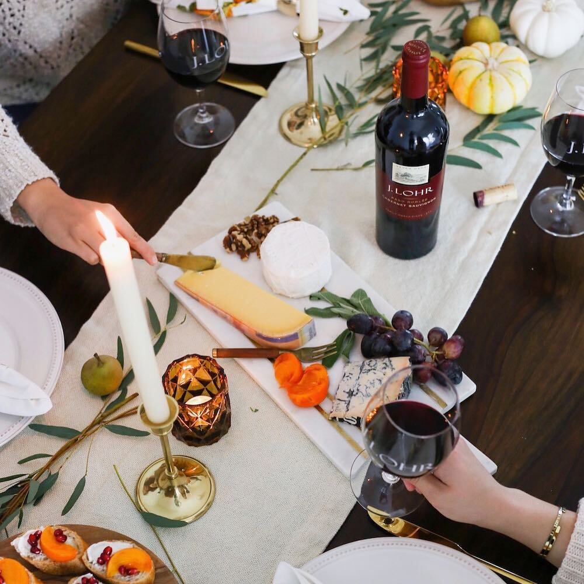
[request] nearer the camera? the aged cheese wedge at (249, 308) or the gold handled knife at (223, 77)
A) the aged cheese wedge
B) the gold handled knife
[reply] A)
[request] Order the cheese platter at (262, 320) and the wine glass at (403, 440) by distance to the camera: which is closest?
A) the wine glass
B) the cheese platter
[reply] A)
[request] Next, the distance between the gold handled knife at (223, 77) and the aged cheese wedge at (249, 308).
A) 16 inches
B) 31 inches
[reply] A)
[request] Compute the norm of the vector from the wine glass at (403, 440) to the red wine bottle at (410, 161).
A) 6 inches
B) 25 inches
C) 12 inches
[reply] C)
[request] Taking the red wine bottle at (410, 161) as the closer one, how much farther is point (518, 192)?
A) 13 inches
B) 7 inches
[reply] B)
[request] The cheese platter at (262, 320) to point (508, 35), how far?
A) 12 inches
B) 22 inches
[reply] B)
